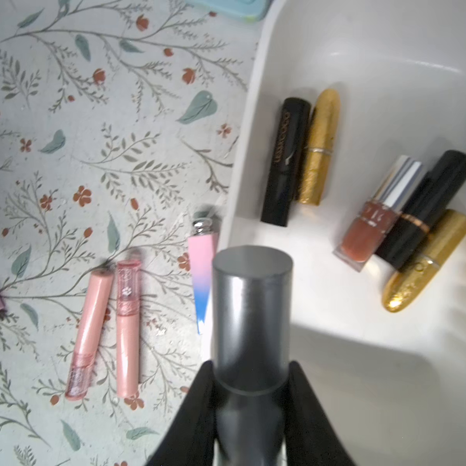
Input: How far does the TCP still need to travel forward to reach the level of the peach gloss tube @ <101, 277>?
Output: 0.109 m.
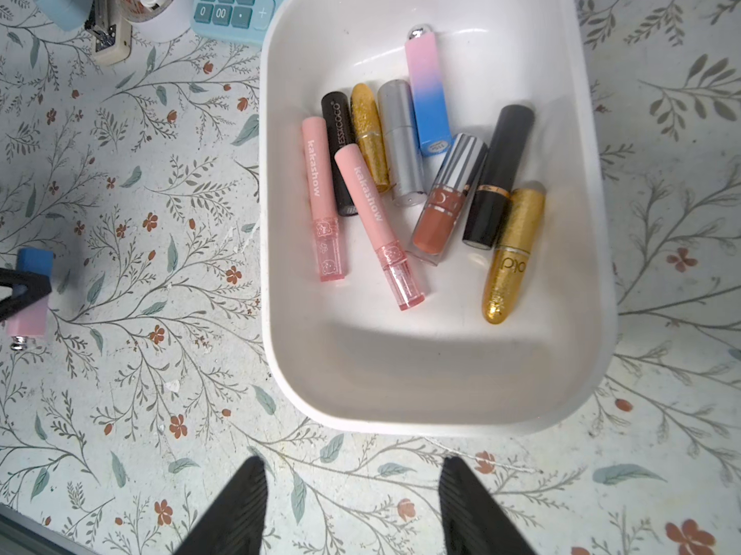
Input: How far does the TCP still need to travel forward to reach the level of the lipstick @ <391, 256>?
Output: 0.138 m.
